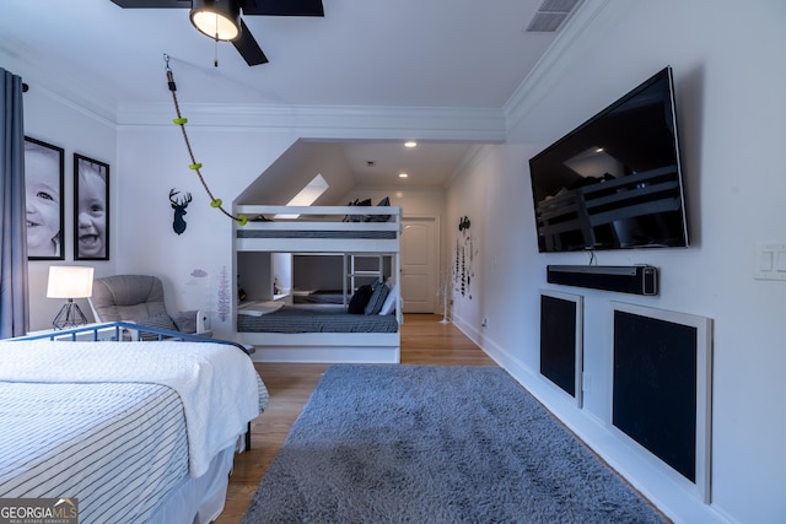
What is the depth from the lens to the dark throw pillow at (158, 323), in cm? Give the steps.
Edges: (140, 334), (174, 322)
Physical size parallel to the image plane ≈ 29.8 cm
Apparent size = sqrt((174 - 140)^2 + (334 - 322)^2) = 36 px
Focal length ≈ 340 px
Distance from the camera = focal length * physical size / apparent size = 340 * 29.8 / 36 = 281.4 cm
